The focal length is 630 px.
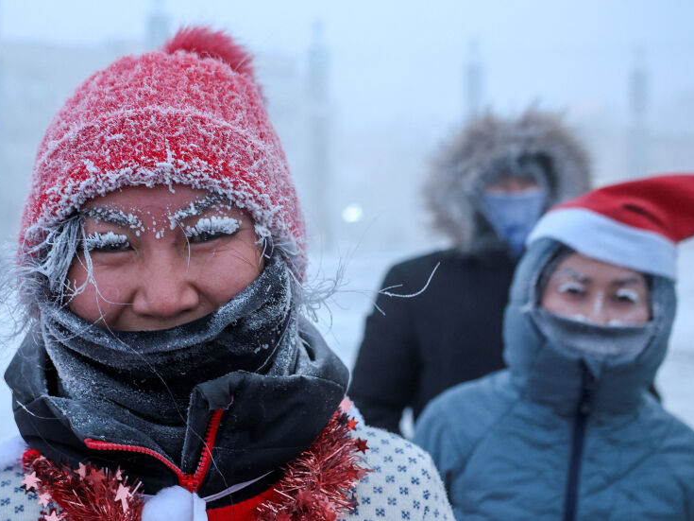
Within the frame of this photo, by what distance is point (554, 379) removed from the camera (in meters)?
1.78

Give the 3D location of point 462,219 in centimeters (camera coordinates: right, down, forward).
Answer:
(49, -17, 272)

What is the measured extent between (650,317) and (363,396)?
0.96 meters

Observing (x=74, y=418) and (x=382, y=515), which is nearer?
(x=74, y=418)

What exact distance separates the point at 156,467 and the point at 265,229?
420 mm

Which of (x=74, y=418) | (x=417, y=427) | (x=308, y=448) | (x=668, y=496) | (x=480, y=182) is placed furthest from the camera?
(x=480, y=182)

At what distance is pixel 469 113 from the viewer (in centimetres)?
318

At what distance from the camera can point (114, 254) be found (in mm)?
979

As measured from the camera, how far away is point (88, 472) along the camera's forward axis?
932 millimetres

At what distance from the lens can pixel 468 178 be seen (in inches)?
110

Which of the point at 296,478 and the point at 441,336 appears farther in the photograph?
the point at 441,336

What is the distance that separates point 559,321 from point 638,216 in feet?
1.29

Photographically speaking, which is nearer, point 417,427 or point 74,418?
point 74,418

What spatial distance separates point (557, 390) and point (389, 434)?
735 mm

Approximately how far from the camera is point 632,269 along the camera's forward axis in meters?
1.80

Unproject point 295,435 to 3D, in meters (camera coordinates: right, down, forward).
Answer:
(-0.08, 0.28, 1.00)

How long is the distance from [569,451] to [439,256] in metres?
0.93

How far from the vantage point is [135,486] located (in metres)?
0.95

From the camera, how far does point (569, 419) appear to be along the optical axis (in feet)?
5.92

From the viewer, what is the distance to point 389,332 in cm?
230

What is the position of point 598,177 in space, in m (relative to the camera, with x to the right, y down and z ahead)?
(1.23, -0.41, 3.17)

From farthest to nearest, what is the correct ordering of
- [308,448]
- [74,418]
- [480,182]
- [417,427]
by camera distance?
[480,182] > [417,427] > [308,448] > [74,418]

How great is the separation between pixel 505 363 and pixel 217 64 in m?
1.57
